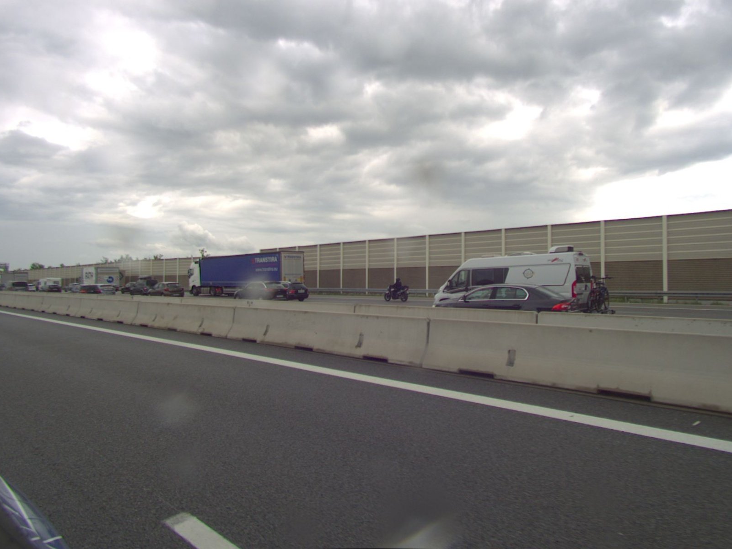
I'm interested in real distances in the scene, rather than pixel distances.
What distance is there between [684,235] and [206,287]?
41.6m

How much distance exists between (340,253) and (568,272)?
1512 inches

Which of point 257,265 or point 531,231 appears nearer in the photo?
point 531,231

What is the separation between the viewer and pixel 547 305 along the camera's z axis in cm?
1257

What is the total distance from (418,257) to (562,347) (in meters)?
39.5

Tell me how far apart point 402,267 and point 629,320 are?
3750 cm

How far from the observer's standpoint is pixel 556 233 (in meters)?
36.2

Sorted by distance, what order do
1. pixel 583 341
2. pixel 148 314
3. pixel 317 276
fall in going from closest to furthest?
1. pixel 583 341
2. pixel 148 314
3. pixel 317 276

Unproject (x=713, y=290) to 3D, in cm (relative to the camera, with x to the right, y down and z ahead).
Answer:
(2243, 102, 2890)

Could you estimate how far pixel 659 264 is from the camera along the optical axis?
31134 millimetres

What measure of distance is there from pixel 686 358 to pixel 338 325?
18.8ft

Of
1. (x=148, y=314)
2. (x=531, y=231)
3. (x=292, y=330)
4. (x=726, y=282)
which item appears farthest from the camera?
(x=531, y=231)

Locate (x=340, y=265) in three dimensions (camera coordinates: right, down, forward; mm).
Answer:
(-2915, -1003, 52706)

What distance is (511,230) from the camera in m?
38.8

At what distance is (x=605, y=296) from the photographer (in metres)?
15.8

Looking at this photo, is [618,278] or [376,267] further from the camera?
[376,267]

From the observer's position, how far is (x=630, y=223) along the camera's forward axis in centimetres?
3261

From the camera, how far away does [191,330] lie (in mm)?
12771

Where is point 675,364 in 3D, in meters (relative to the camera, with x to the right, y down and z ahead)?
(3.56, 1.01, 5.18)

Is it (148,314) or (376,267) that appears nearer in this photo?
(148,314)

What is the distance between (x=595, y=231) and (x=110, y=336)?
108 ft

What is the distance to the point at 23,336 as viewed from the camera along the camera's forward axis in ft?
44.3

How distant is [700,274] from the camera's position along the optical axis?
29.4 meters
